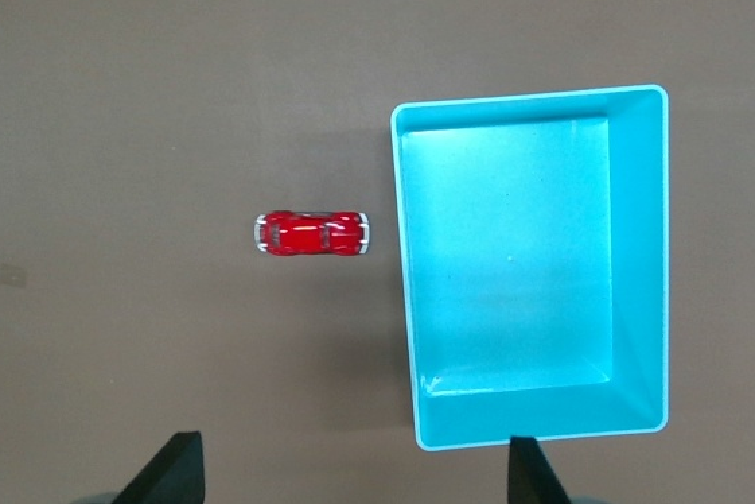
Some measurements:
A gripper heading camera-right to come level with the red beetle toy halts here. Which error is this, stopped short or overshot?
overshot
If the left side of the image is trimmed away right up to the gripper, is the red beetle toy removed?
yes
